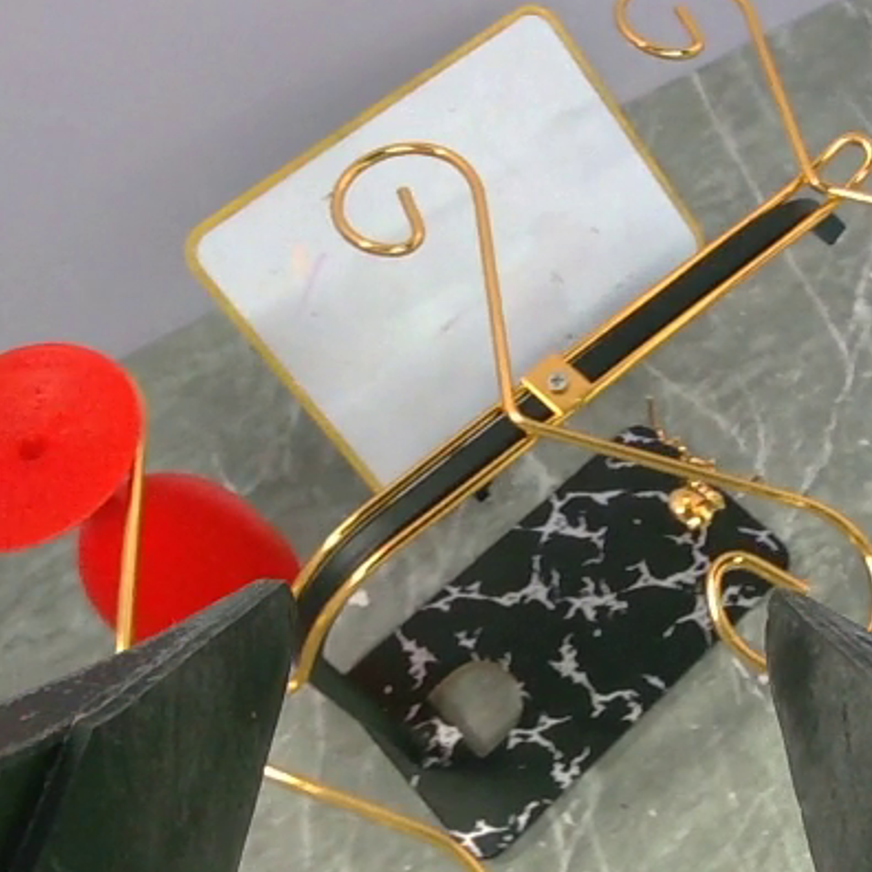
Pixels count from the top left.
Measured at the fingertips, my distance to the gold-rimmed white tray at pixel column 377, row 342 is 423 millimeters.
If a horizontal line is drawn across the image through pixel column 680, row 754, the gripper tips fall above it.
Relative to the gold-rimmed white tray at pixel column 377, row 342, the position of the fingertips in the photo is lower.
